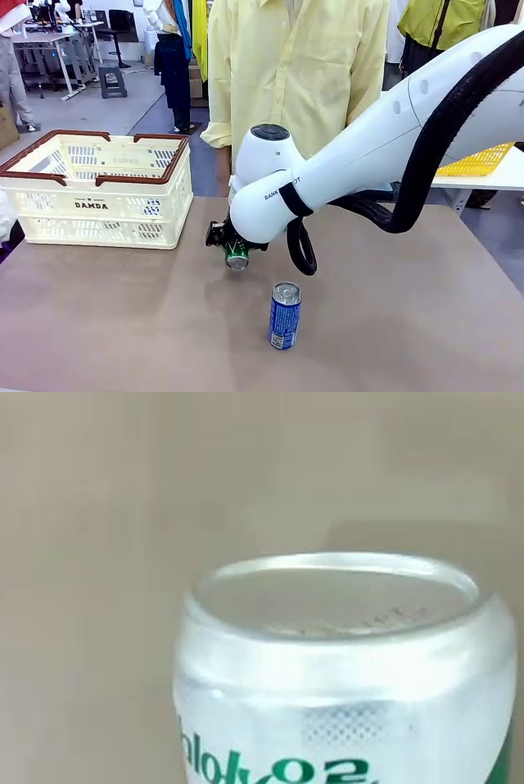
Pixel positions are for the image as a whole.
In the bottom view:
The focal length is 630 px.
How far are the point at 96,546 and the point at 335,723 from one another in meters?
0.122

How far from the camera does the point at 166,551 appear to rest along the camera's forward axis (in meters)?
0.168

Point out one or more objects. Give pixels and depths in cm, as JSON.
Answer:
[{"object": "green can", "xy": [347, 756], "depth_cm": 7.1}]

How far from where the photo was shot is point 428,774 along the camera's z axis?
0.072 metres

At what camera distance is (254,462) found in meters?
0.156

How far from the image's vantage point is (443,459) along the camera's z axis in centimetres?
14.0

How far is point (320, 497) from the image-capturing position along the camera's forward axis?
0.152 meters

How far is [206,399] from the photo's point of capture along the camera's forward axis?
0.520 ft

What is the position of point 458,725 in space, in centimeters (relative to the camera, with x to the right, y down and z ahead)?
(2.4, 1.7, 7.3)

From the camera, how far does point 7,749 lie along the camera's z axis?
199 millimetres

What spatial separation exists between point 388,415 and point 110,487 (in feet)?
0.256

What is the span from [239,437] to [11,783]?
0.140 m

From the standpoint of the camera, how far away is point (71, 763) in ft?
0.622

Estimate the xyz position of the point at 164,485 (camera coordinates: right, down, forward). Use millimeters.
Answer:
(-26, -27, 166)

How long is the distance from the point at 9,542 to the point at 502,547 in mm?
142

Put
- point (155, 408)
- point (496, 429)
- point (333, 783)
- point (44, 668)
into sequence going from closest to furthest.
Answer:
1. point (333, 783)
2. point (496, 429)
3. point (155, 408)
4. point (44, 668)

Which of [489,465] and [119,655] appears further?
[119,655]

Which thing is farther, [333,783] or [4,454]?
[4,454]
